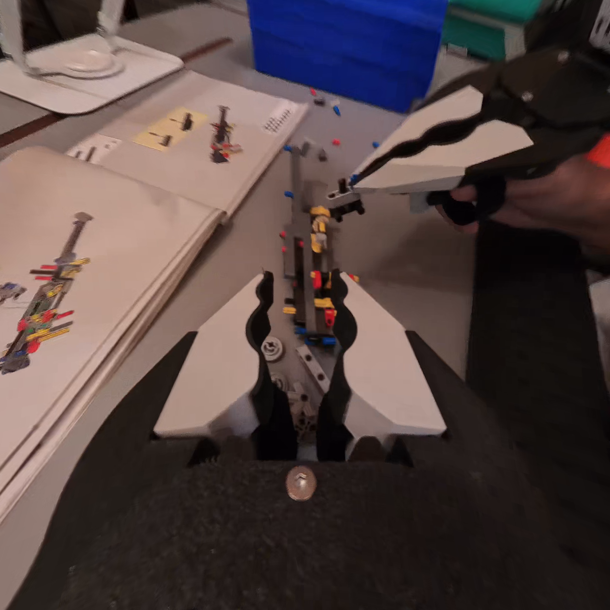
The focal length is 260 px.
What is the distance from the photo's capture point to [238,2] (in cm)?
61.2

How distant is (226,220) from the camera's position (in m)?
0.249

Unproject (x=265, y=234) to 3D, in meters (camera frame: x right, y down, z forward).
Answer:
(-0.039, -0.069, 0.251)

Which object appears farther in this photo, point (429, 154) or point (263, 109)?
point (263, 109)

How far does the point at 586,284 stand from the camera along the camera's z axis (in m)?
0.237

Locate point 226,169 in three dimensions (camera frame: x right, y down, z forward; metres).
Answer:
(-0.088, -0.152, 0.287)

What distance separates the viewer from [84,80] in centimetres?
34.6

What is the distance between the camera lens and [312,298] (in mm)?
204

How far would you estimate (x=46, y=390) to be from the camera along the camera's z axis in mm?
159

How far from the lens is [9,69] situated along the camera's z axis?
1.106 feet

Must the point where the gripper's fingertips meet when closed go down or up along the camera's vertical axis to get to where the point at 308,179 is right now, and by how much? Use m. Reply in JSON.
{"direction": "up", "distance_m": 0.134}

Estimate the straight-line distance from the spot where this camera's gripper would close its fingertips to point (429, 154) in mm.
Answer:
108

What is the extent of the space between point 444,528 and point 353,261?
0.219 m

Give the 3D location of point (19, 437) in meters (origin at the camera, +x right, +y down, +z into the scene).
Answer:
(-0.164, 0.076, 0.147)

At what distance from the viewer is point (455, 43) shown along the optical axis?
0.650m

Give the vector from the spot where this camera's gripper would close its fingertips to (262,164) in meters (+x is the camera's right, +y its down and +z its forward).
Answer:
(-0.050, -0.151, 0.148)

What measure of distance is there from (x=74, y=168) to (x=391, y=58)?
425 mm

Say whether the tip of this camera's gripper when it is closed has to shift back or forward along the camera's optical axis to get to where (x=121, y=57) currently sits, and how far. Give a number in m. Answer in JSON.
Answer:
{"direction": "forward", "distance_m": 0.240}

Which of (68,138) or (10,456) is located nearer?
(10,456)

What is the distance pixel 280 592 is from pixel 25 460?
191 millimetres

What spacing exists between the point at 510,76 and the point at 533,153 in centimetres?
6.2

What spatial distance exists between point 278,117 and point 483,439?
0.428m

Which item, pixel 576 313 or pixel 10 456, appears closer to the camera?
pixel 10 456

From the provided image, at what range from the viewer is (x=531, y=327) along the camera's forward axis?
206 millimetres

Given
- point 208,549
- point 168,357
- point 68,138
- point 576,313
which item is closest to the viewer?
point 208,549

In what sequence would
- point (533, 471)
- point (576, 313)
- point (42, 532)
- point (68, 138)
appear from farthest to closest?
point (68, 138) → point (576, 313) → point (533, 471) → point (42, 532)

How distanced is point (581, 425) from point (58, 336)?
14.03 inches
